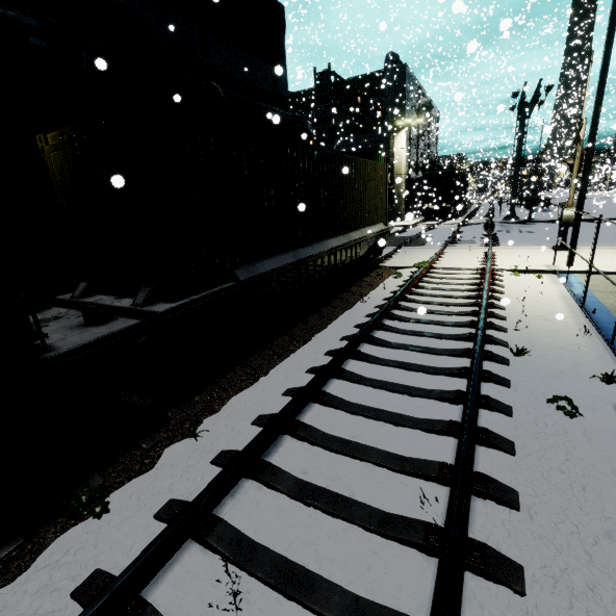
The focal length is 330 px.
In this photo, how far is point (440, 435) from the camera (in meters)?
4.04

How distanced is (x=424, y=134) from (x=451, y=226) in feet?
72.3

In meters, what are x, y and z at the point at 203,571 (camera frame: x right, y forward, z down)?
(-0.85, 2.66, 2.14)

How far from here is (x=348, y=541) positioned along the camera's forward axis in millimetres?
2848

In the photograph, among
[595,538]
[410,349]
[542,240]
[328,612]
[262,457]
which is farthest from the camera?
[542,240]

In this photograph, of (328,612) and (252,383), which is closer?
(328,612)

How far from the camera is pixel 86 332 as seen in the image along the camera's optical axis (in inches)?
156

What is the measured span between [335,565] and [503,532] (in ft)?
4.78

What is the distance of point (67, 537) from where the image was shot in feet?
10.2

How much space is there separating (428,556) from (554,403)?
10.1 ft

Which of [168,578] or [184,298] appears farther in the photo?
[184,298]

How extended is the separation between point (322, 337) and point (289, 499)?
172 inches

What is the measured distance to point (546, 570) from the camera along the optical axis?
8.52 ft

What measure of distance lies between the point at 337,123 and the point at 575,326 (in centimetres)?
3701

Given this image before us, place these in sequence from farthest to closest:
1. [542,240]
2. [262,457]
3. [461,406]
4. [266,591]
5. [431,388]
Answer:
[542,240] > [431,388] > [461,406] > [262,457] > [266,591]

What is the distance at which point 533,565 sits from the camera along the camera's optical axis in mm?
2624

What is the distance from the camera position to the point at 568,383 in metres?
5.18

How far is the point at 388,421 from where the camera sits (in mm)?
4326

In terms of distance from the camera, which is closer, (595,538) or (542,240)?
(595,538)

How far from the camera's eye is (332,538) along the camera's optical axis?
289cm

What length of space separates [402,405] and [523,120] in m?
32.3

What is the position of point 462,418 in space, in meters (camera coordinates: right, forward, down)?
(1.90, 4.16, 1.38)

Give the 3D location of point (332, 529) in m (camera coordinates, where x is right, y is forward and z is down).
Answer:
(0.22, 2.98, 1.99)
